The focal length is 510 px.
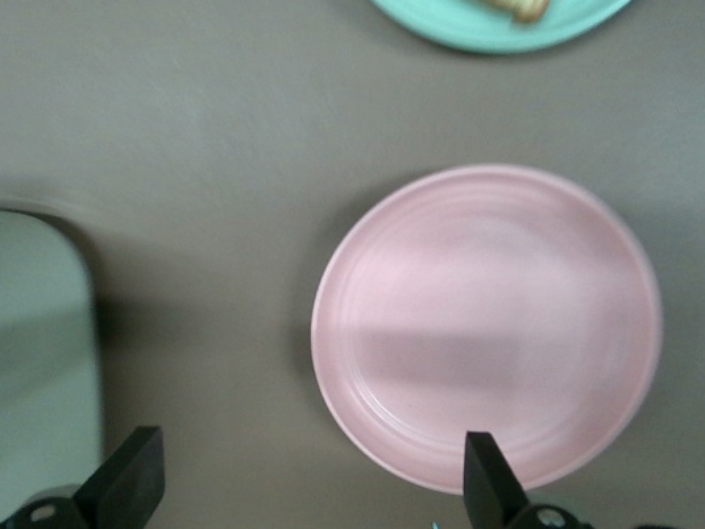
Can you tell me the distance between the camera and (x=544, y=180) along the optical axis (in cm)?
29.1

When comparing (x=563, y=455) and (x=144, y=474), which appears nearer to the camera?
(x=144, y=474)

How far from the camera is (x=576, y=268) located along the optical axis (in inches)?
12.20

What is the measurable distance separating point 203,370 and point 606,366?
0.844 feet

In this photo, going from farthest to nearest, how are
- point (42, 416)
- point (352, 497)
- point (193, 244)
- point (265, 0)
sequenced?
point (352, 497), point (193, 244), point (265, 0), point (42, 416)

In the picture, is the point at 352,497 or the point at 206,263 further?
the point at 352,497

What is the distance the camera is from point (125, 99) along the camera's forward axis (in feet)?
0.985

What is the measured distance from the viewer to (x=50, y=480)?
27.2 centimetres

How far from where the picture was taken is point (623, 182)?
0.301m

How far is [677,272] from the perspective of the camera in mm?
310

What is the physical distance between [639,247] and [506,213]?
0.084m

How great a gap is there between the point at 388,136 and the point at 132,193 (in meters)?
0.159

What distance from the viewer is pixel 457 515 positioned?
34.8 centimetres

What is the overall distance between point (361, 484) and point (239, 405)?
0.325ft

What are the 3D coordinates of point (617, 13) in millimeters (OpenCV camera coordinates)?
(148, -140, 284)

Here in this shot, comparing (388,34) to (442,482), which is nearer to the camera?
(388,34)

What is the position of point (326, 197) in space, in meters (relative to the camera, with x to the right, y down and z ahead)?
(-0.016, -0.041, 0.309)

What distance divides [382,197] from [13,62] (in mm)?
233

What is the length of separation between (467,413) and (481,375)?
28mm

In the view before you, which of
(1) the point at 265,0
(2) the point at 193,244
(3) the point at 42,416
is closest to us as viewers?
(3) the point at 42,416

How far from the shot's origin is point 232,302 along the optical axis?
12.72 inches

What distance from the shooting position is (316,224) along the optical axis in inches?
12.29

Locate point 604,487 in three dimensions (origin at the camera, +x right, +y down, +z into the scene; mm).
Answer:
(168, 148, 339)
